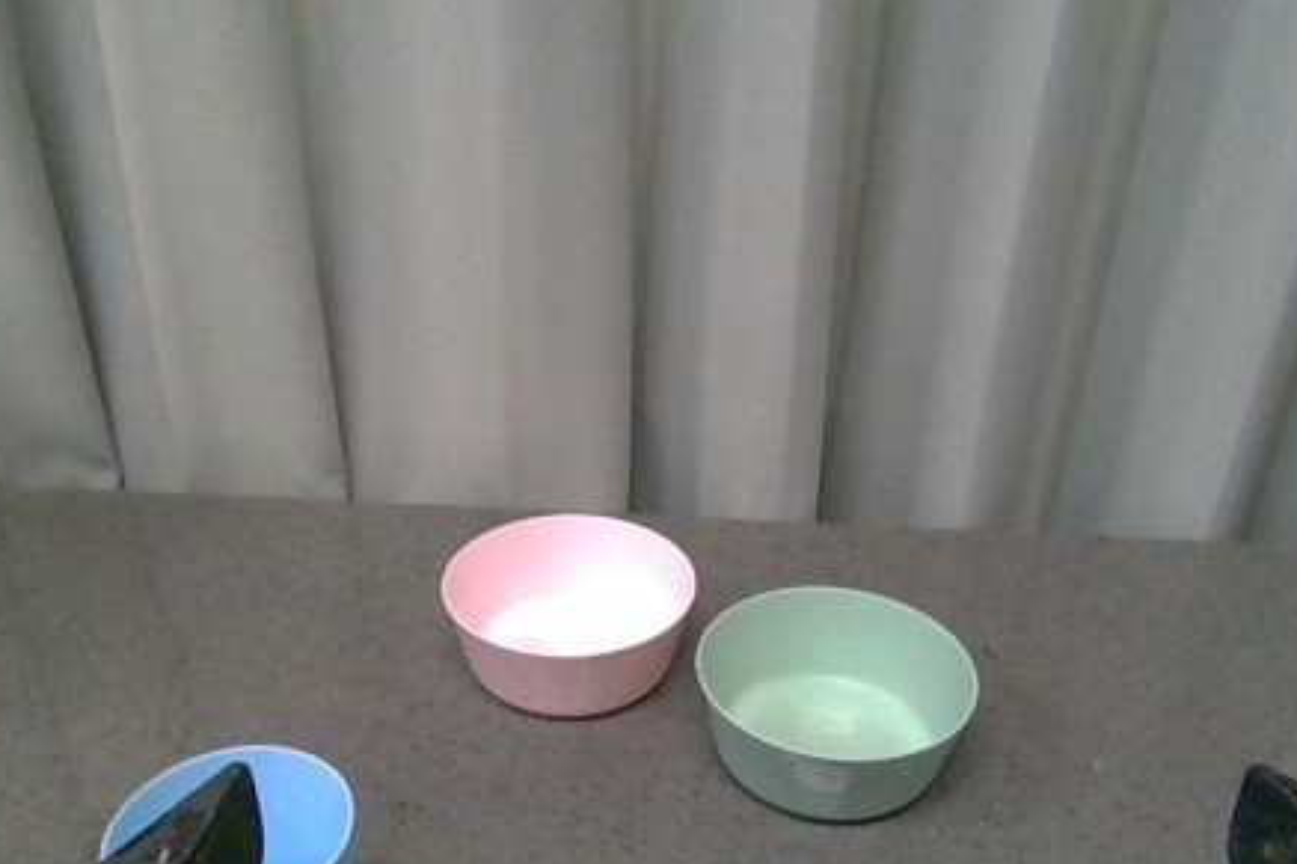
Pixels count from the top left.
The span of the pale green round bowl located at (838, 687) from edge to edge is 11.8 cm.
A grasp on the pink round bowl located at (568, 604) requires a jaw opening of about 11.3 cm.
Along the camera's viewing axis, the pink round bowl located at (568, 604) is 61.2 cm out.
